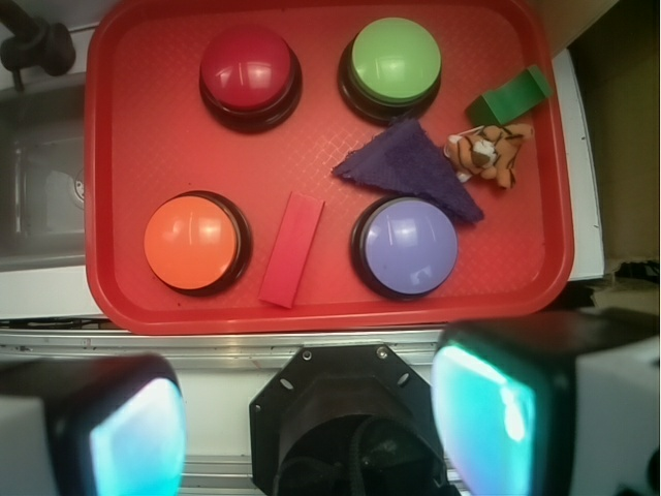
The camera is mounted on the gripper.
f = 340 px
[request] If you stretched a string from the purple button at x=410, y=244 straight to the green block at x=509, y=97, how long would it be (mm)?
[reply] Around 153 millimeters
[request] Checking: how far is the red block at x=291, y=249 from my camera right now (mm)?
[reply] Around 280 millimeters
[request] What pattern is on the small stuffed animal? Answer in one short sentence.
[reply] It has dark stripes.
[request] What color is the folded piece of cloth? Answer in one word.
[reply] Purple
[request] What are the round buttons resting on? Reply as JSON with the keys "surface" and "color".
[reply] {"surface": "tray", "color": "red"}
